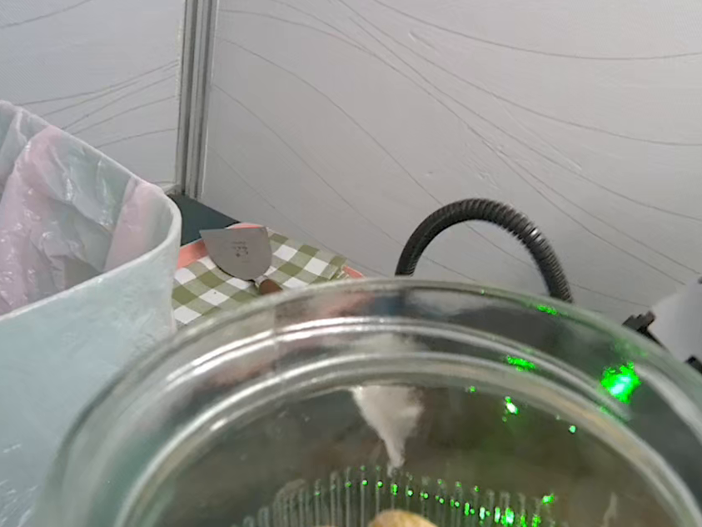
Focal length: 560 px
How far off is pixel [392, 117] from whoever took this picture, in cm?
about 77.2 cm

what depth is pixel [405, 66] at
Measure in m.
about 0.746 m

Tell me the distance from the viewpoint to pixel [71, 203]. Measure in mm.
about 302 mm

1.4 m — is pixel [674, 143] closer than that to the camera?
yes

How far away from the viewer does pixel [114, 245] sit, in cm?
about 28.5 cm

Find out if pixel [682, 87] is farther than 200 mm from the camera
yes

